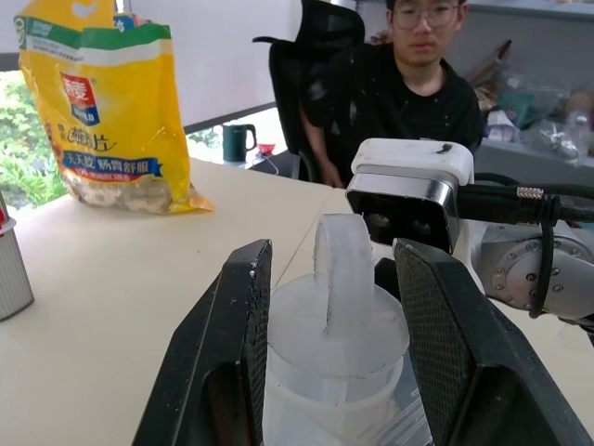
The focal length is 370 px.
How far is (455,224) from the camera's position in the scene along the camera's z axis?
14.1 centimetres

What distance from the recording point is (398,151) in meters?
0.142

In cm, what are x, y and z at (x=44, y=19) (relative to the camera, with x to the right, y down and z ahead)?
(-31.0, -25.5, 44.5)

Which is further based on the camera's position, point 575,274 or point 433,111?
point 433,111

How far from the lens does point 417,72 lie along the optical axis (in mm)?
912

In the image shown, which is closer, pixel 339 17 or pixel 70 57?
pixel 70 57

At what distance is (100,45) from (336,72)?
0.690 meters

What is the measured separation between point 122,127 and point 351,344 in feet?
1.487

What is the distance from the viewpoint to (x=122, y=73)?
1.405 ft

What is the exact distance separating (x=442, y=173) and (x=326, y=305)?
0.226 ft

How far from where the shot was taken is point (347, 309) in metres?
0.096

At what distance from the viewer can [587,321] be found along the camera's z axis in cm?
21.9

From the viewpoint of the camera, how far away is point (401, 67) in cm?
92.0

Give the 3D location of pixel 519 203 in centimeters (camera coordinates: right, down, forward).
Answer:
(7.7, -0.7, 12.4)

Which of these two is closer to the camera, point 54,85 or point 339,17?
point 54,85

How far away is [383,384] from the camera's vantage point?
101 millimetres

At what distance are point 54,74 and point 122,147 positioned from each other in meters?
0.116

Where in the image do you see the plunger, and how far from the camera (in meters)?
(342,287), 0.095 meters
